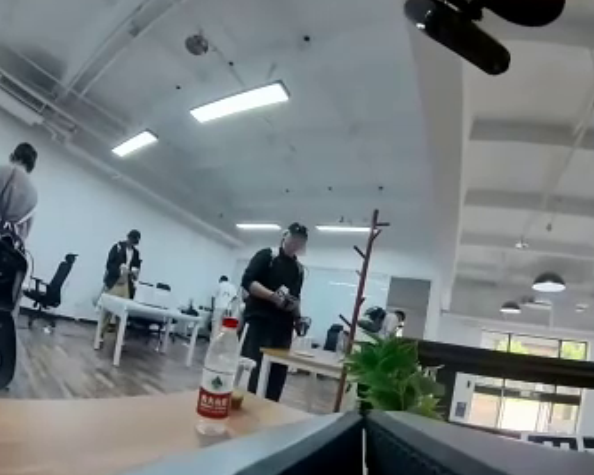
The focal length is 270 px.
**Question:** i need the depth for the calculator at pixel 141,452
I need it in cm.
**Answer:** no calculator in view

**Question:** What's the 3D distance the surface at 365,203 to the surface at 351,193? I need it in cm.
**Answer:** 47 centimetres

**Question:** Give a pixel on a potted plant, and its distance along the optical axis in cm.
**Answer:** 393,370, 45 centimetres

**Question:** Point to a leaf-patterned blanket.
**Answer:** not in this picture

